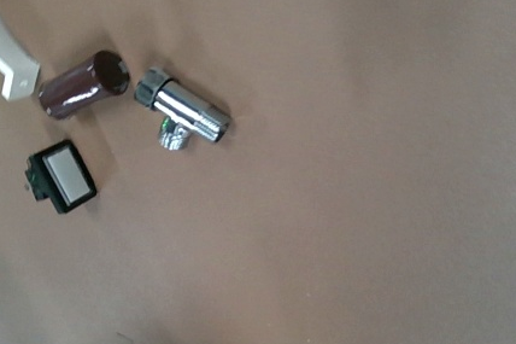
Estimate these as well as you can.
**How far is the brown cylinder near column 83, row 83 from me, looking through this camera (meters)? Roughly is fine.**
The depth of the brown cylinder near column 83, row 83 is 0.29m.

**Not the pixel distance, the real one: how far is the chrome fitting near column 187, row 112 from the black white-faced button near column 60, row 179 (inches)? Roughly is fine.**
The estimated distance from the black white-faced button near column 60, row 179 to the chrome fitting near column 187, row 112 is 5in.

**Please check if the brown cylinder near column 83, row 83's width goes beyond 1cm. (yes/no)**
Yes

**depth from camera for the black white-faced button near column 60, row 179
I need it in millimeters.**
The black white-faced button near column 60, row 179 sits 353mm from the camera.

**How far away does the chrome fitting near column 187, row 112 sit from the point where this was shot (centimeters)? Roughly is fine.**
The chrome fitting near column 187, row 112 lies at roughly 28cm from the camera.

